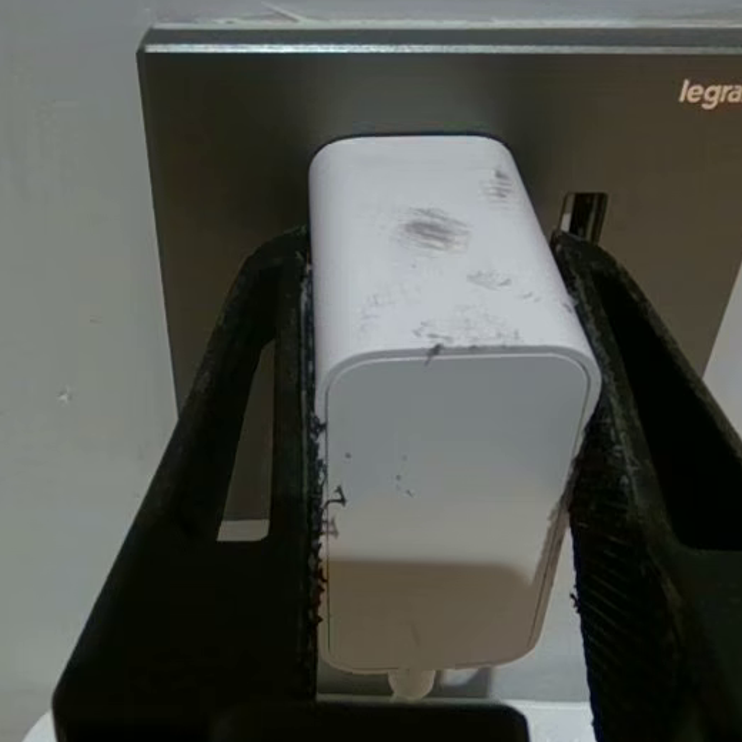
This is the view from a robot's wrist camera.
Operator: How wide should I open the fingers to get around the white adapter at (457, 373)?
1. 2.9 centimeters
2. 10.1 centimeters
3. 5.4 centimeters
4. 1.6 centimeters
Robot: 1
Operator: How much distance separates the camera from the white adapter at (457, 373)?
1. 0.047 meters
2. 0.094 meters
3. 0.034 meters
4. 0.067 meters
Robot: 2
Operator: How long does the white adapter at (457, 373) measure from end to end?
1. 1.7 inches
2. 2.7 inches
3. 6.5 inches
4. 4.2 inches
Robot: 2
